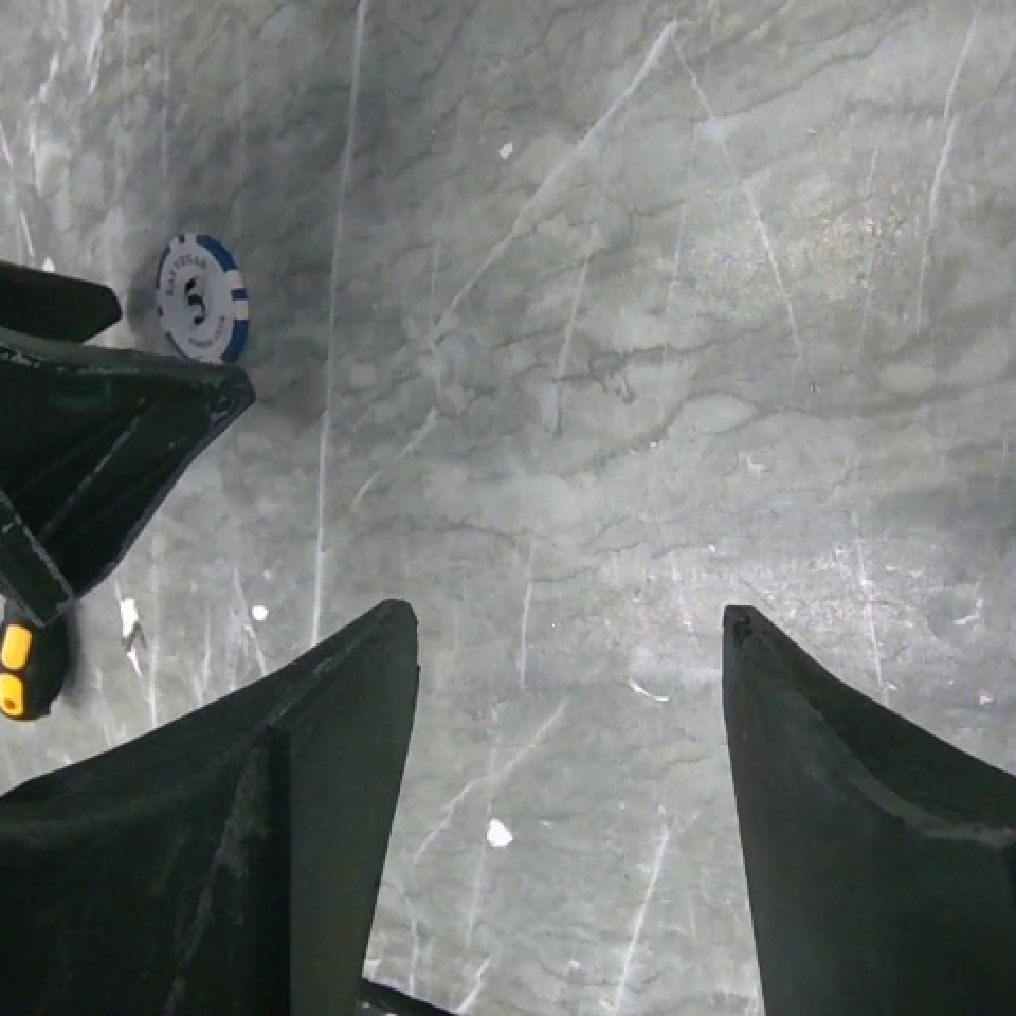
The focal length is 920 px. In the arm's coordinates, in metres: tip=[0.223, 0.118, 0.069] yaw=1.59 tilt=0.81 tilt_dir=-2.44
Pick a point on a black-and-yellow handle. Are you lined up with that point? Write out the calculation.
Black-and-yellow handle: pixel (32, 650)
Going straight down, the gripper lands at: (731, 528)
Gap right in the picture ~ -0.287 m
Gap up in the picture ~ -0.093 m
Picture right, in the arm's axes = (cos(yaw), sin(yaw)) = (cos(1.59), sin(1.59)) = (-0.019, 1.000)
Picture up, in the arm's axes = (-sin(yaw), cos(yaw)) = (-1.000, -0.019)
Move = gap right * picture right + gap up * picture up = -0.287 * (-0.019, 1.000) + (-0.093) * (-1.000, -0.019) = (0.098, -0.285) m
Goal = tip + move = (0.223, 0.118) + (0.098, -0.285) = (0.321, -0.167) m
Distance to move = sqrt(0.098**2 + (-0.285)**2) = 0.301 m
Lined up (within 0.02 m)? 0.301 >= 0.02, so no
